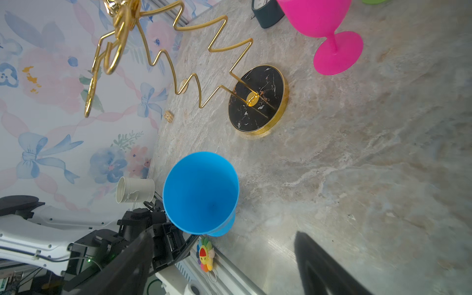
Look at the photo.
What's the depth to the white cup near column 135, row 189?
24.4 in
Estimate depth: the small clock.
14.9 in
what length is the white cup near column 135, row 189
5.8 in
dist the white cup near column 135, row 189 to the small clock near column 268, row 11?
26.1 in
